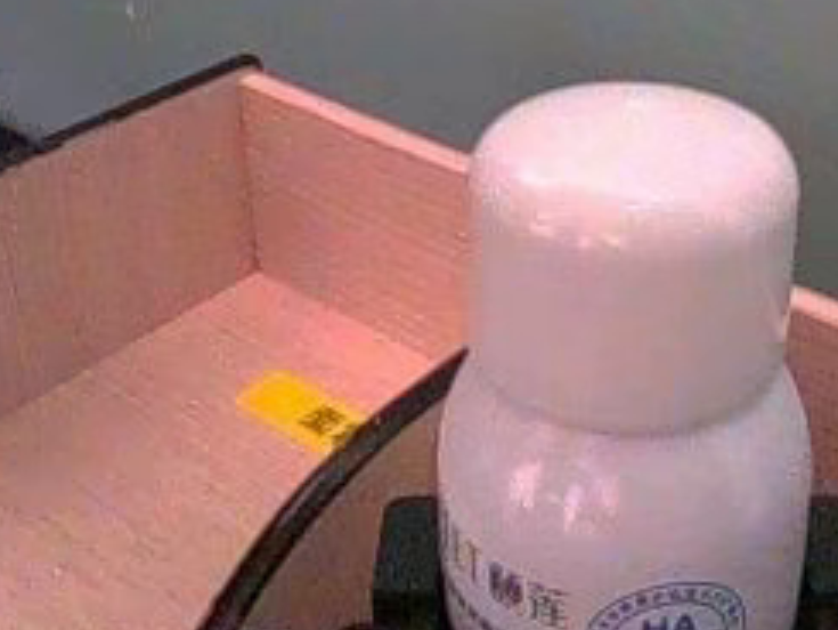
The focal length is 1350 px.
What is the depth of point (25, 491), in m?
0.264
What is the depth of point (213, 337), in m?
0.310
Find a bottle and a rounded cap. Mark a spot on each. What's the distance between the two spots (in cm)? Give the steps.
Bottle: pixel (620, 457), depth: about 12.8 cm
Rounded cap: pixel (637, 207), depth: about 12.0 cm
Gap in the image plane: about 2.4 cm
Depth gap = 12.8 - 12.0 = 0.8 cm
Distance = sqrt(gap in the image plane^2 + depth gap^2) = sqrt(2.4^2 + 0.8^2) = 2.5 cm
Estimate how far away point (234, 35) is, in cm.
45.5
